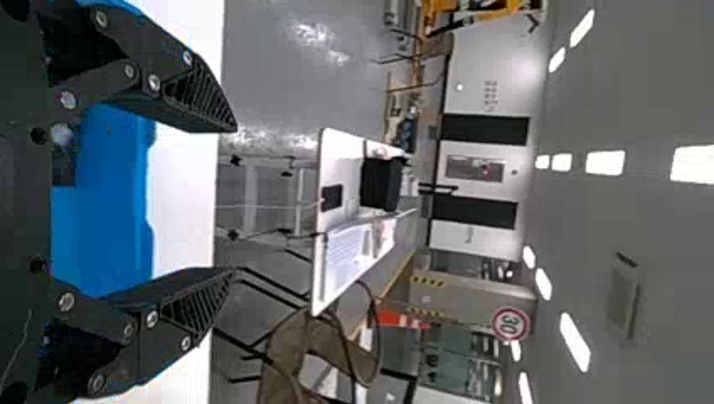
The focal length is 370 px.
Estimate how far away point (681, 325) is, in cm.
266.7
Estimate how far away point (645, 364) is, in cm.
306.0
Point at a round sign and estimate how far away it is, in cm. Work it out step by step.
Location: (509, 324)
Endpoints: (492, 324), (529, 324)
Span in pixels = 529 - 492 = 37 px
Physical span: about 46.9 cm
Distance from the camera = focal length * physical span / span in pixels = 370 * 46.9 / 37 = 469.0 cm
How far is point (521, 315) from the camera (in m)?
4.793
